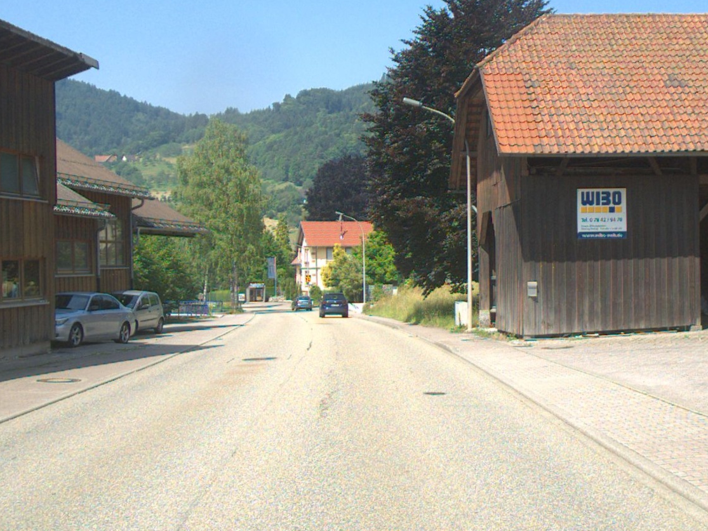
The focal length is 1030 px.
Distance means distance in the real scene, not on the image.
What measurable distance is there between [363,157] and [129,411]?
3244cm

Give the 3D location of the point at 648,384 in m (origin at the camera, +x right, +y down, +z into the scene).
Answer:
(4.41, 1.70, 15.16)

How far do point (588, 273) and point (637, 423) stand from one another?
51.5ft

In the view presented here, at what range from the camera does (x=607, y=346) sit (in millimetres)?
23577

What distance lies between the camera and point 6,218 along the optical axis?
24126 millimetres

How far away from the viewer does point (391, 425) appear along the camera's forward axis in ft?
38.2

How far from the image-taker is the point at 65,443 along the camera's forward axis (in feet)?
36.0

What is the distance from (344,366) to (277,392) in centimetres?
544

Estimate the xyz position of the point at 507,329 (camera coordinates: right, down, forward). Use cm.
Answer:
(440, 177, 2936)

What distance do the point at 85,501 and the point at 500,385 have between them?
9.85 meters

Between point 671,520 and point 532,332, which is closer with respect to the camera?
point 671,520

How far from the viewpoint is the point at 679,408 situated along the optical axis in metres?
12.1

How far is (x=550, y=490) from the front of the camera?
26.0ft

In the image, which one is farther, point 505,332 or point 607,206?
point 505,332

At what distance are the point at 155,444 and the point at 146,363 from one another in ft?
44.4

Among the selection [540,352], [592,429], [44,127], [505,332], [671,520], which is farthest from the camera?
[505,332]

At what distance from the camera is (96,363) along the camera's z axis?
23.4 metres

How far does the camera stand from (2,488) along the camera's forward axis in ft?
27.8

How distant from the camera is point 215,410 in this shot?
13.3 m

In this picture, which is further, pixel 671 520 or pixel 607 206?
pixel 607 206

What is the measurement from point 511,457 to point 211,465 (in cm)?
274

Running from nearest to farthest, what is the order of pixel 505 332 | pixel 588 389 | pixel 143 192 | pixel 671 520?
pixel 671 520
pixel 588 389
pixel 505 332
pixel 143 192

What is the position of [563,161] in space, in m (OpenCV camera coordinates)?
(5.49, -2.60, 26.74)
